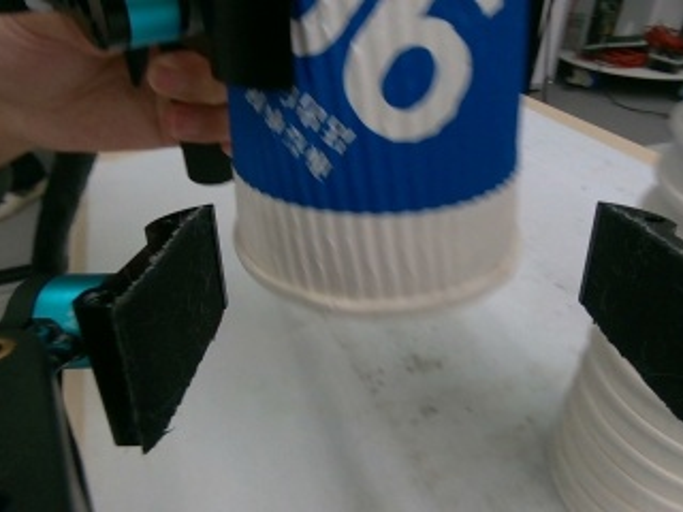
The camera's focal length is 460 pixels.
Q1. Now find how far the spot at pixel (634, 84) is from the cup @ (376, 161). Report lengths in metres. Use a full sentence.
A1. A string stretched from the cup @ (376, 161) to the spot at pixel (634, 84) would measure 3.233 m.

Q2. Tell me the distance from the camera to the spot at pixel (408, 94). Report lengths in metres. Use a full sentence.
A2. Seen from the camera, the spot at pixel (408, 94) lies at a depth of 0.079 m.

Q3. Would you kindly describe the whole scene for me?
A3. A ribbed container is held above a pale, slightly marked work surface, with a person's hand close by on the left. Black gripper jaws show at both sides of the view, and a white ridged object stands on the right. The background looks like a cluttered indoor workspace.

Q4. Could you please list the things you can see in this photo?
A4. I can see a blue and white ribbed container, a white ridged object, black gripper jaws with teal parts, a hand, a white tabletop and some reddish items in the background.

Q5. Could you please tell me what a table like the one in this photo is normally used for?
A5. A table is normally used as a flat surface for placing things on and working at.

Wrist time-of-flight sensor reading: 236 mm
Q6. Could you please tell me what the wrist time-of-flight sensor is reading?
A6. It reads 236 mm.

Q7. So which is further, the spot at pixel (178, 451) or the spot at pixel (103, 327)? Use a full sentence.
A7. Depth comparison of the spot at pixel (178, 451) and the spot at pixel (103, 327): the farther is the spot at pixel (178, 451).

